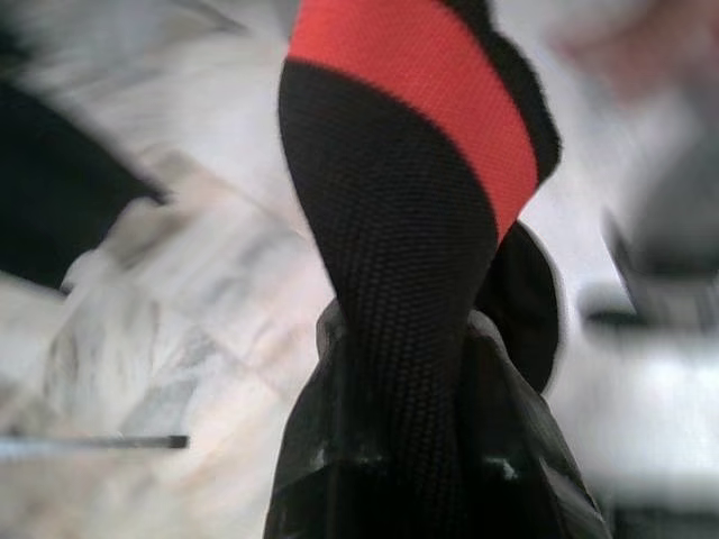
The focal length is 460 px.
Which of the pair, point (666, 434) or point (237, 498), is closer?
point (666, 434)

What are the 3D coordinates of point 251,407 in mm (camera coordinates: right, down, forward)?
(-212, 259, 861)

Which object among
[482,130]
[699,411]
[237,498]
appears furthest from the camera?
[237,498]

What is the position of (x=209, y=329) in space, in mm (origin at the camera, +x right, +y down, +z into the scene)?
(-316, 123, 939)

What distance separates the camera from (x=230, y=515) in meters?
0.81

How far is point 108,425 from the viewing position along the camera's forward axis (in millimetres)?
936

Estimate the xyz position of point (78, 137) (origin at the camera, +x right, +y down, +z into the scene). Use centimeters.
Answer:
(-49.3, -22.7, 78.7)

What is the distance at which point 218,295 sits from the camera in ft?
3.14

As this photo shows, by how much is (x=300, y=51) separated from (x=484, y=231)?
3.5cm

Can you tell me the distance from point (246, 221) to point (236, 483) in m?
0.52

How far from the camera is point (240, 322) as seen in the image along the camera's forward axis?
922 mm

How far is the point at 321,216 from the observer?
6.1cm

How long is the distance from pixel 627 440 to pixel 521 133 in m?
0.74

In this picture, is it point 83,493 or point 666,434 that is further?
point 83,493

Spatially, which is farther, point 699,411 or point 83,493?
point 83,493

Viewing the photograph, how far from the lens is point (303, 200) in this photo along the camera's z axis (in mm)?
63

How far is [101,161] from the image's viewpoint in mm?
822

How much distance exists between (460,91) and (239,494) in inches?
35.28

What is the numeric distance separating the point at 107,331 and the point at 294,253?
1.541ft

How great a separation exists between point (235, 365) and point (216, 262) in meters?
0.23

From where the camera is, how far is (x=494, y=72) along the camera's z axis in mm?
63

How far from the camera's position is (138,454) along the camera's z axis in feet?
2.94

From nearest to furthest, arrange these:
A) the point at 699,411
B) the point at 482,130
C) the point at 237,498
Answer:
the point at 482,130, the point at 699,411, the point at 237,498
